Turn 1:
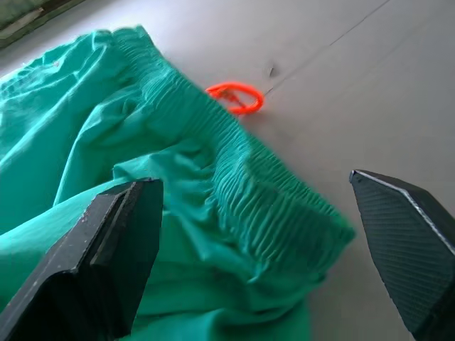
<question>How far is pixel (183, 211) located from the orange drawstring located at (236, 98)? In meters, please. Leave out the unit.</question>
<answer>0.099</answer>
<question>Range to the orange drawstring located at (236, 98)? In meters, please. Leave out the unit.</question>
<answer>0.182</answer>
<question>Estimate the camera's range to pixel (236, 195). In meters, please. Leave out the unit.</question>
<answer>0.107</answer>
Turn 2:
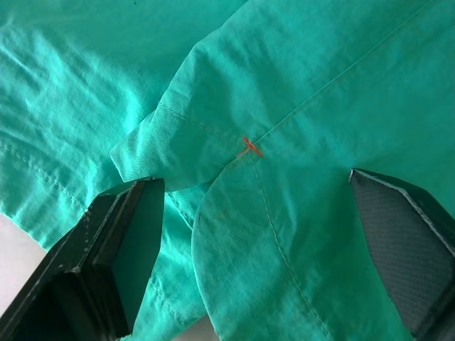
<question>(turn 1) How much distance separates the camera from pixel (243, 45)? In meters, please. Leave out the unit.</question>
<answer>0.212</answer>
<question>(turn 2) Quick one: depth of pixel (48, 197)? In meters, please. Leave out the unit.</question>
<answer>0.116</answer>
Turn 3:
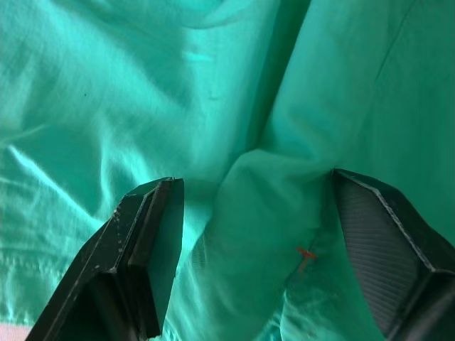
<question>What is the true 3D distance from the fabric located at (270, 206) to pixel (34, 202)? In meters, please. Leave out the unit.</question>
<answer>0.092</answer>
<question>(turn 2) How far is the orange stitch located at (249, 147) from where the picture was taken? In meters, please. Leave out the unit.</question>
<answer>0.100</answer>
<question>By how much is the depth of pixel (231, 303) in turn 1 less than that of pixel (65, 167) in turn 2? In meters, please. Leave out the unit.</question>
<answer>0.022</answer>
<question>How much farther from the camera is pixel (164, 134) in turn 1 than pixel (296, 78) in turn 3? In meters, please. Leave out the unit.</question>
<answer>0.044</answer>
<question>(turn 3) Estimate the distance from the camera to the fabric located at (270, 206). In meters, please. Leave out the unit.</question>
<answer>0.092</answer>
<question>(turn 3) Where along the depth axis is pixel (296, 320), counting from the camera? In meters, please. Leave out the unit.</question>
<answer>0.095</answer>
